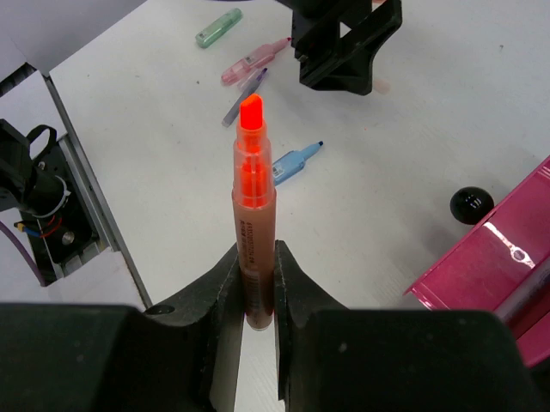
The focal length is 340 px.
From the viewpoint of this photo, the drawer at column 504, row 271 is 25.7 cm away.
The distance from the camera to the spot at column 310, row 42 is 28.8 cm.
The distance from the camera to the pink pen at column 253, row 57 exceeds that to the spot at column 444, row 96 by 8.3 cm.
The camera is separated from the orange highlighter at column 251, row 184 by 7.6 cm.
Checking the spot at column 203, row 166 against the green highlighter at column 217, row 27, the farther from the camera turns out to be the green highlighter at column 217, row 27.
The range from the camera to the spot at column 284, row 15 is 51.6 cm.
